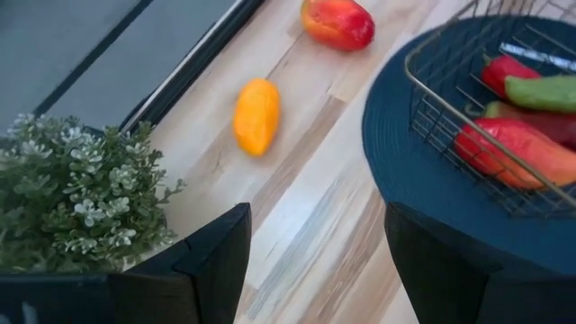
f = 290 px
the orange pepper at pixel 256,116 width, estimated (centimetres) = 5.8
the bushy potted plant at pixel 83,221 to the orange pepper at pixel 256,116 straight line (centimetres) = 21.6
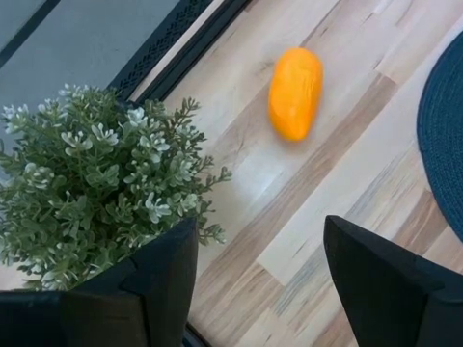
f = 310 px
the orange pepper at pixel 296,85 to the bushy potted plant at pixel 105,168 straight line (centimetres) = 22.8
